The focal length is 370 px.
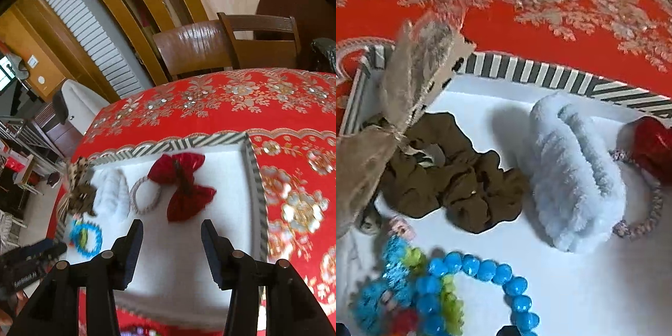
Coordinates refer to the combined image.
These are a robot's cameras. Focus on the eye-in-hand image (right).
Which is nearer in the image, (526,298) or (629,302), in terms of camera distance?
(526,298)

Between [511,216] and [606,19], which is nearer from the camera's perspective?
[511,216]

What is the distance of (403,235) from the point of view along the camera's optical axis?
164 millimetres

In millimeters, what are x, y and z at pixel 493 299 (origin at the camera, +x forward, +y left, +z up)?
(176, 4, -65)

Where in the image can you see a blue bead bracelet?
(486,274)

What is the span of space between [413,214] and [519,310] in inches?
2.79

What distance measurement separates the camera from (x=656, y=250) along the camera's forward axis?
0.219 meters

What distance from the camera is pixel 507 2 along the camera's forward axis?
1.111 ft

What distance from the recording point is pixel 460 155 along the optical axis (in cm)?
18.9

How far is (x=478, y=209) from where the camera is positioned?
183mm

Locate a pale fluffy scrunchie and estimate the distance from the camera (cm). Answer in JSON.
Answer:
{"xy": [569, 173], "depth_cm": 17.7}

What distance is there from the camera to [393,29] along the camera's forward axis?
27.8 cm

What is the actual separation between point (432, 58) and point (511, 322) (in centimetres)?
13.2

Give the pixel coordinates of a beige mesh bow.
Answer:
(377, 137)

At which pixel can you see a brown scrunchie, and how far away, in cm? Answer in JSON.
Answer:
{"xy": [456, 179], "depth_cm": 18.4}

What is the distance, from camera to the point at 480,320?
0.553ft

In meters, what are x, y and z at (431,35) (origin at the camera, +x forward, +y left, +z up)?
(0.162, 0.030, 0.062)

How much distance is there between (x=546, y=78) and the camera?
239 mm

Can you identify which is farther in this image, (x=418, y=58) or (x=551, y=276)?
(x=551, y=276)

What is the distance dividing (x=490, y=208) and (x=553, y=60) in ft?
0.542

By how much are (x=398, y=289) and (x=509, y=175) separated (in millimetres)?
81

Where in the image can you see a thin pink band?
(654, 209)
